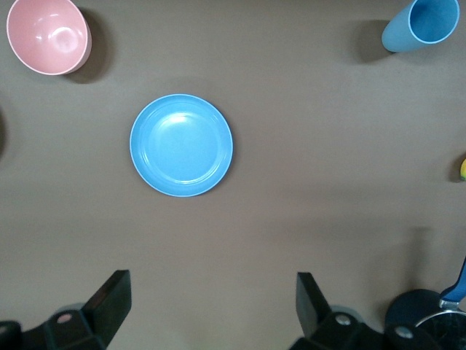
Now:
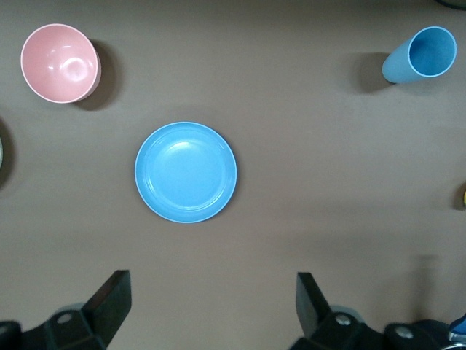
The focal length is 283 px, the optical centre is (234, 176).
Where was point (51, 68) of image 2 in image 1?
[39, 38]
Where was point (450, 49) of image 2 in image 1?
[452, 15]
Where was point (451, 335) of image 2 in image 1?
[442, 302]
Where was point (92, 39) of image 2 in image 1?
[80, 7]
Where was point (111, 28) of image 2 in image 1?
out of view
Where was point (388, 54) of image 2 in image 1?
[388, 21]
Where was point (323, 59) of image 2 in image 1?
[321, 27]
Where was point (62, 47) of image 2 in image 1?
[50, 16]
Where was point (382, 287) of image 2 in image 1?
[377, 259]
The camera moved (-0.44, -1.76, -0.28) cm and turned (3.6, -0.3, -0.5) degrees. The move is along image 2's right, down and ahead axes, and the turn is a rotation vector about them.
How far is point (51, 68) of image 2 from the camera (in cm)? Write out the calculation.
Same point in image 1: (39, 38)
Lens distortion: small
Corrected for the turn = (39, 38) rotated by (-3.6, 0.3, 0.5) degrees = (48, 58)
Shift in y = 58 − 68 = -10 px
Pixels from centre = 58 − 176 = -118 px
Depth = (focal length × move down − pixels from centre × move ahead) ÷ shift = (283 × (-1.76) − (-118) × (-0.28)) ÷ (-10) = (-498.08 − 33.04) ÷ (-10) = -531.12 ÷ (-10) = 53.1 cm
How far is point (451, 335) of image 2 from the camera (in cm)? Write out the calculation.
Same point in image 1: (442, 302)
Lens distortion: small
Corrected for the turn = (442, 302) rotated by (-3.6, 0.3, 0.5) degrees = (450, 326)
Shift in y = 326 − 335 = -9 px, too small to triangulate
Estimated depth ≈ 55.3 cm
